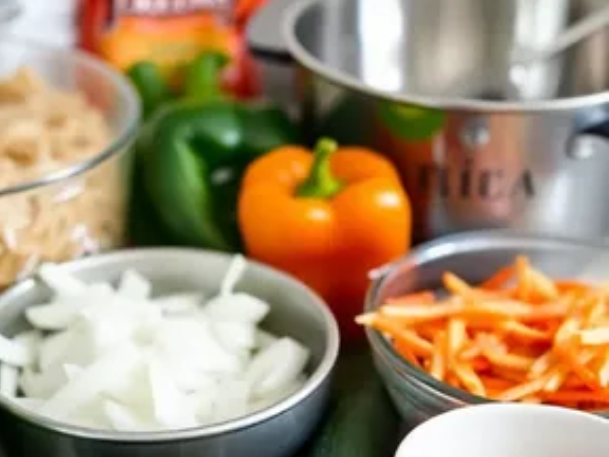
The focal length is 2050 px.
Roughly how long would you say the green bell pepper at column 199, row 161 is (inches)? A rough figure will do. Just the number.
4
